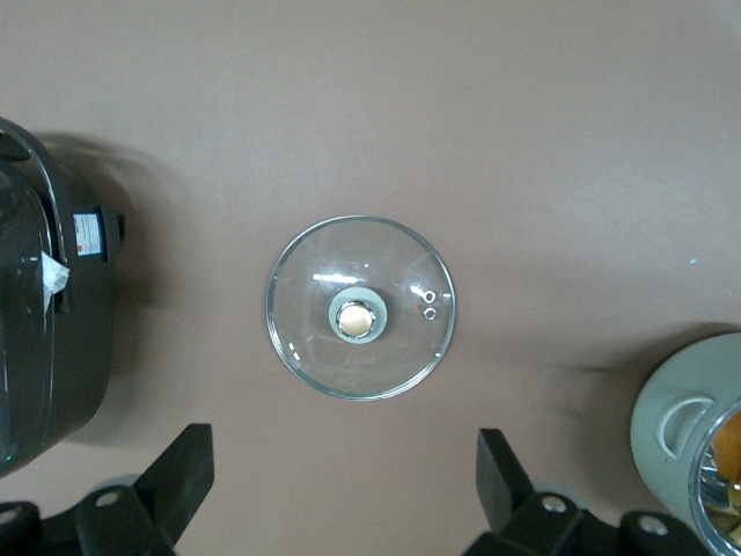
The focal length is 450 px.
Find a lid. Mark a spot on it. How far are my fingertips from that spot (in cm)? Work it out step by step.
Where the fingertips would meet: at (345, 452), depth ≈ 16.4 cm
Lid: at (361, 298), depth ≈ 54.0 cm
Ahead = object depth - fingertip depth = 54.0 - 16.4 = 37.6 cm
Right of the fingertips ≈ -0.4 cm
Down from the fingertips ≈ -4.4 cm
Straight-line distance = sqrt(ahead^2 + right^2 + down^2) = sqrt(37.6^2 + (-0.4)^2 + (-4.4)^2) = 37.9 cm
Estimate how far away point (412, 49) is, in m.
0.52
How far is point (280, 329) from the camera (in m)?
0.58
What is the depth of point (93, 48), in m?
0.54
